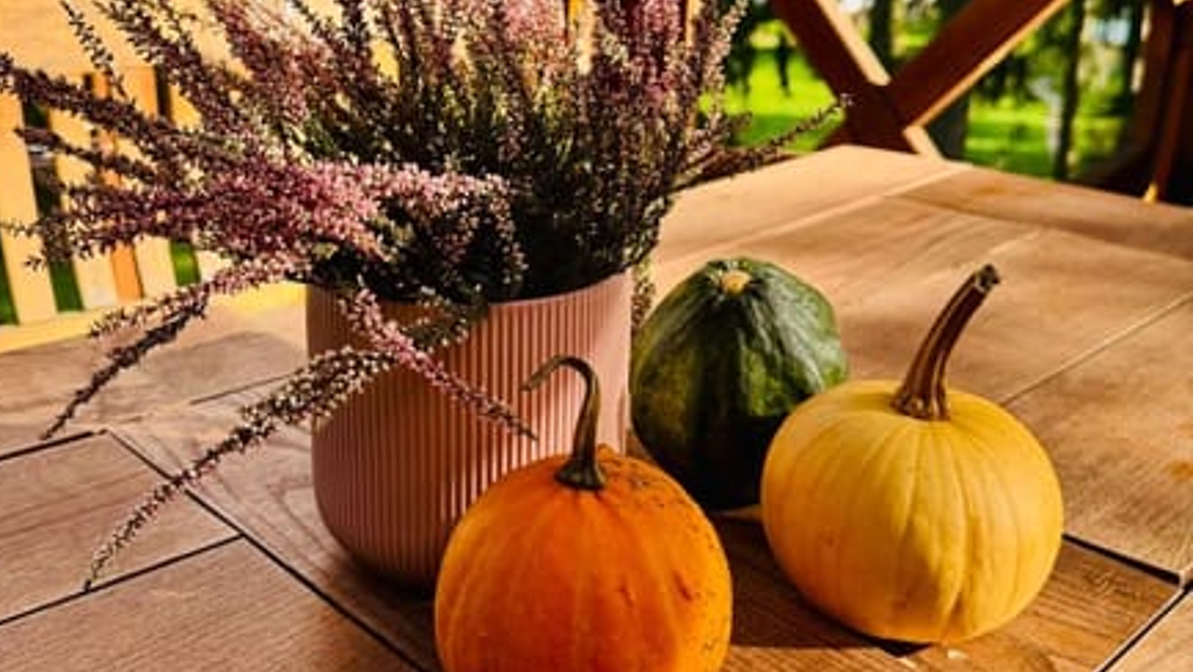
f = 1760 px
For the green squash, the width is 3.9 in.
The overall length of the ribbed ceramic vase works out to 5.4 in.
